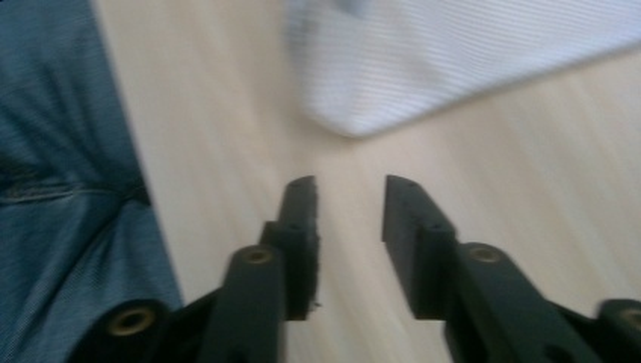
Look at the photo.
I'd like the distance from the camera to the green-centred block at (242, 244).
I'd need a view that shows the green-centred block, and this one doesn't.
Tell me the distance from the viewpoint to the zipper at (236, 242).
I can't see the zipper here.
